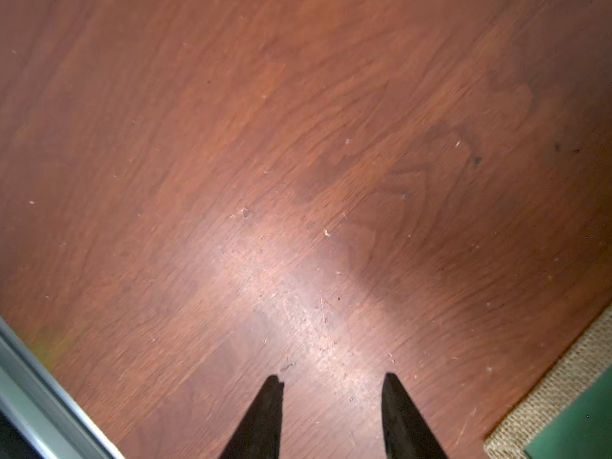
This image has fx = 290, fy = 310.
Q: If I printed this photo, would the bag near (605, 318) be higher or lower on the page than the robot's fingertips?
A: higher
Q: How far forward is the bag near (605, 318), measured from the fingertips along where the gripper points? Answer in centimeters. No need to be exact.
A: 4 centimeters
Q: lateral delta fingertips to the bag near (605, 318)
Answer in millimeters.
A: right by 124 millimeters
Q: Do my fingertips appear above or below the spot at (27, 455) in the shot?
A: above
